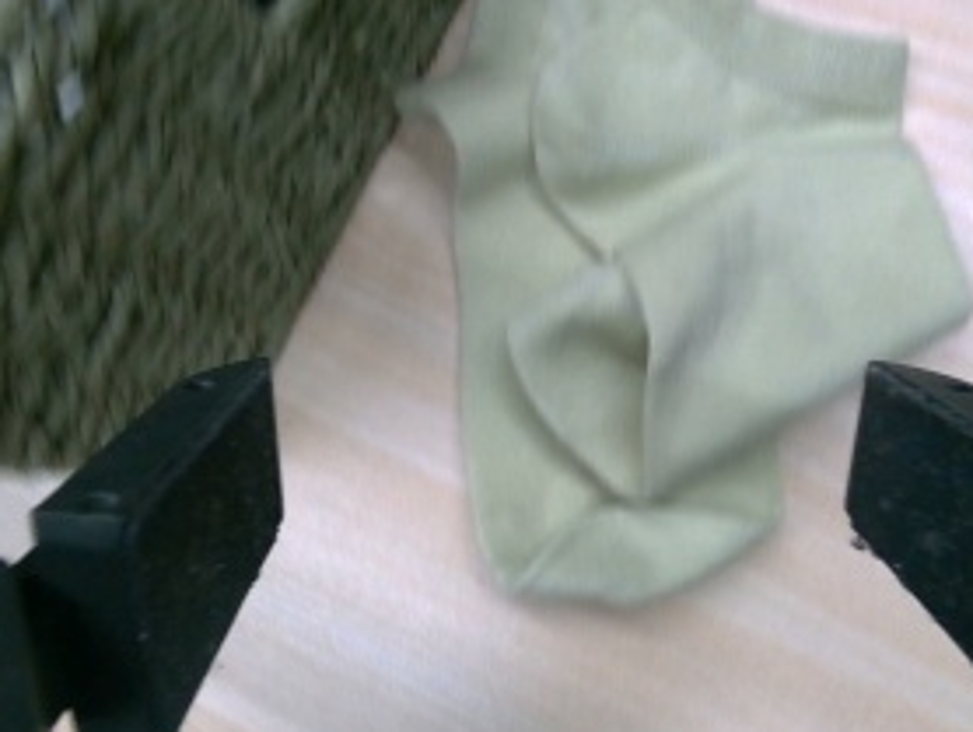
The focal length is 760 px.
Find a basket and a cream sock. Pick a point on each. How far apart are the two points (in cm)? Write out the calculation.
Basket: pixel (75, 253), depth ≈ 11.9 cm
Cream sock: pixel (705, 243), depth ≈ 19.2 cm
Difference in the image plane ≈ 11.9 cm
Depth difference = 19.2 − 11.9 = 7.3 cm
Straight-line distance = √(difference in the image plane² + depth difference²) = √(11.9² + 7.3²) = 14.0 cm
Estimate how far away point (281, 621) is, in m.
0.197
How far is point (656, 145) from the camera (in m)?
0.197
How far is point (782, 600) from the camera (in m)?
0.181
